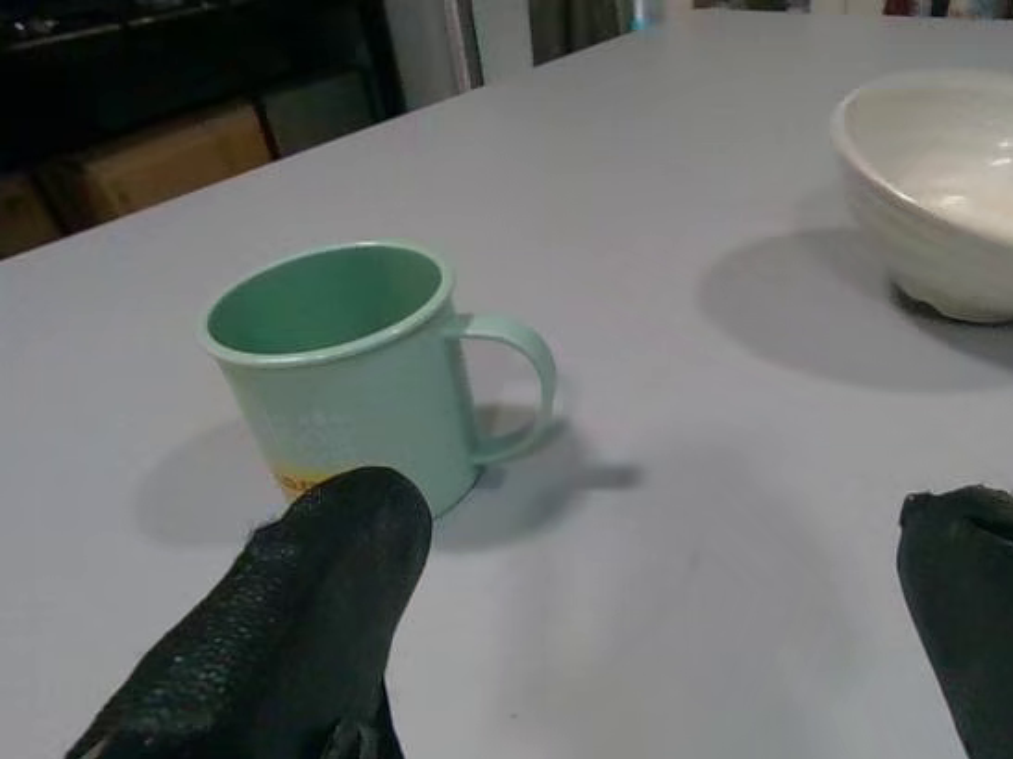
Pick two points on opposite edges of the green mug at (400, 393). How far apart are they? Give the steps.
Real size ≈ 10.0 cm
Edges: (323, 250), (458, 499)
Apparent size = √((458 − 323)² + (499 − 250)²) = 283 px
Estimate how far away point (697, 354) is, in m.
0.324
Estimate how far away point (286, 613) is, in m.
0.065
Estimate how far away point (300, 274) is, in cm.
26.4
